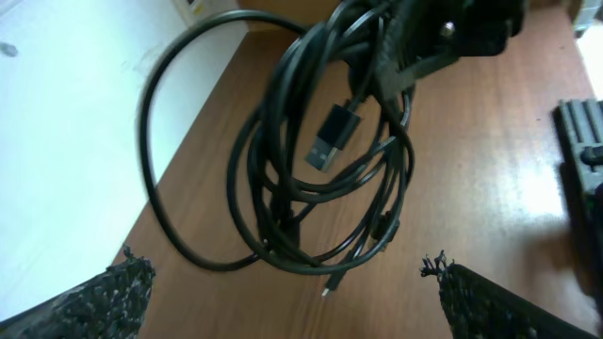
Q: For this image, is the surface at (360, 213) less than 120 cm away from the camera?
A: yes
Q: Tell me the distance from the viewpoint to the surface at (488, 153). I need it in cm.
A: 49.9 cm
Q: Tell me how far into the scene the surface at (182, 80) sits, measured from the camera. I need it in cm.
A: 71.9 cm
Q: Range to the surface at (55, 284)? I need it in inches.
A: 19.2 in
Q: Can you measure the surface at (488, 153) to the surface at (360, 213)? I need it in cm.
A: 23.3 cm
